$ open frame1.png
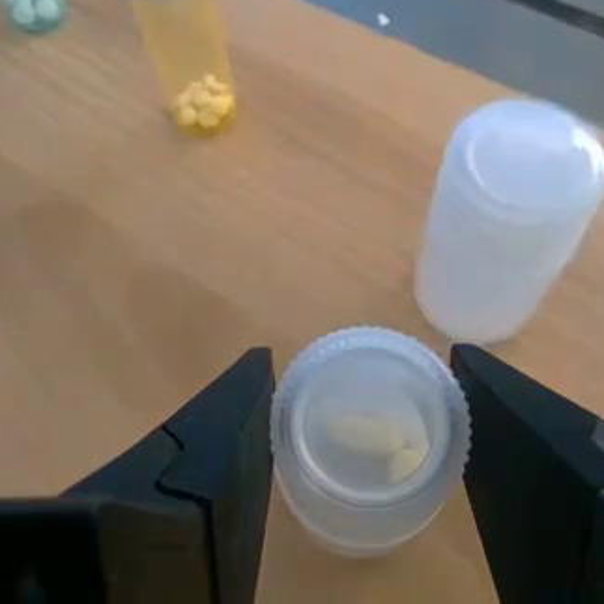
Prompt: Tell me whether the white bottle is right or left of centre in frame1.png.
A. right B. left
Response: A.

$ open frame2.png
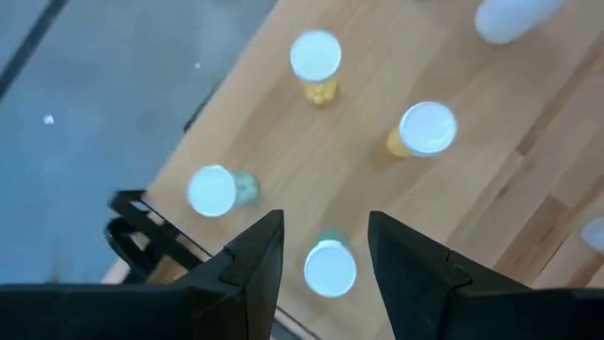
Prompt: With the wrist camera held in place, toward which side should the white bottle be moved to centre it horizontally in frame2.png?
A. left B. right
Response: A.

